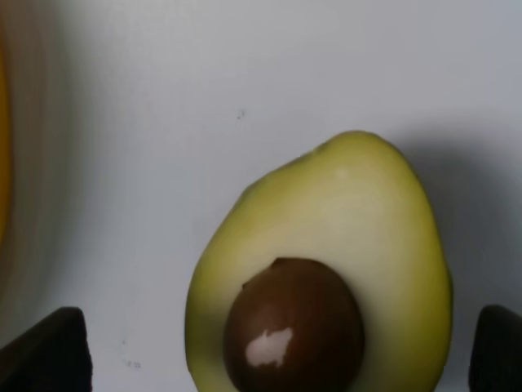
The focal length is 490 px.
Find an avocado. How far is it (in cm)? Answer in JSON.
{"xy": [326, 278], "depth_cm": 10.5}
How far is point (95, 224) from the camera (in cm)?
16.0
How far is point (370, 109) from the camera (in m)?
0.130
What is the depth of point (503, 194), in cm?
13.1
